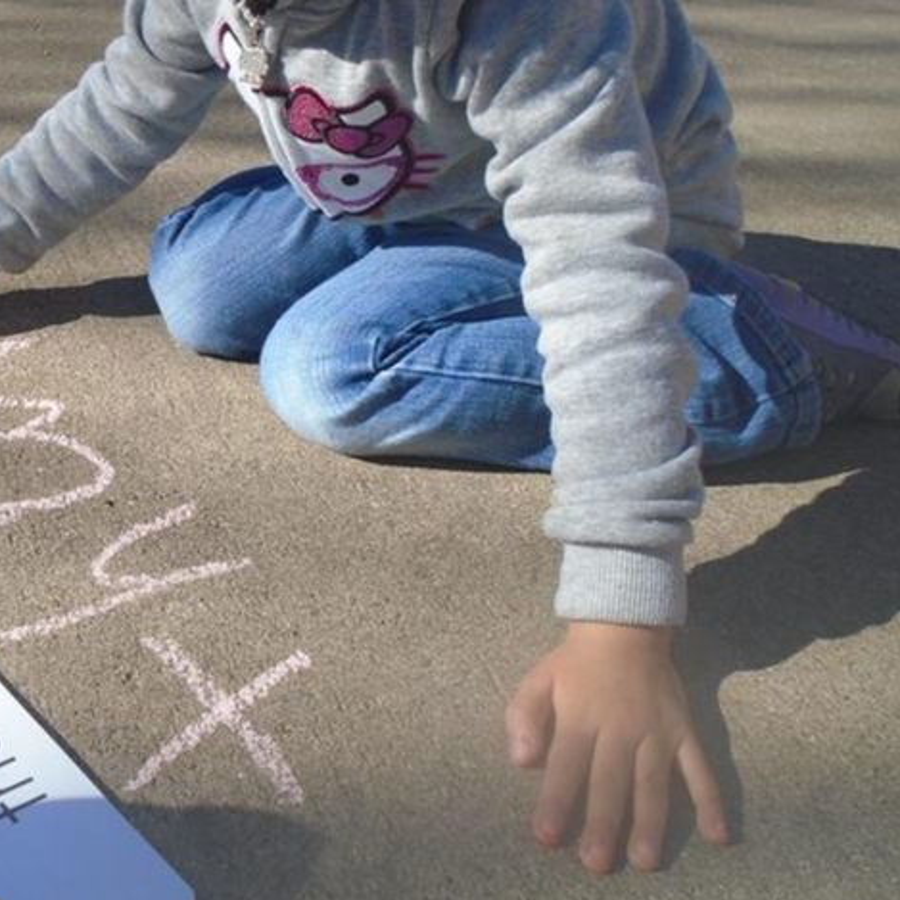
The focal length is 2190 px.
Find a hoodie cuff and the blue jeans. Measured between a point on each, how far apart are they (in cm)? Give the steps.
Hoodie cuff: at (622, 586), depth ≈ 107.6 cm
Blue jeans: at (438, 334), depth ≈ 126.1 cm
Offset in the image plane ≈ 15.3 cm
Depth offset = 126.1 − 107.6 = 18.5 cm
Distance = √(offset in the image plane² + depth offset²) = √(15.3² + 18.5²) = 24.0 cm
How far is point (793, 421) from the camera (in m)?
1.273
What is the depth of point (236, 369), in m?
1.398
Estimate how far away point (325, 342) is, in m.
1.282
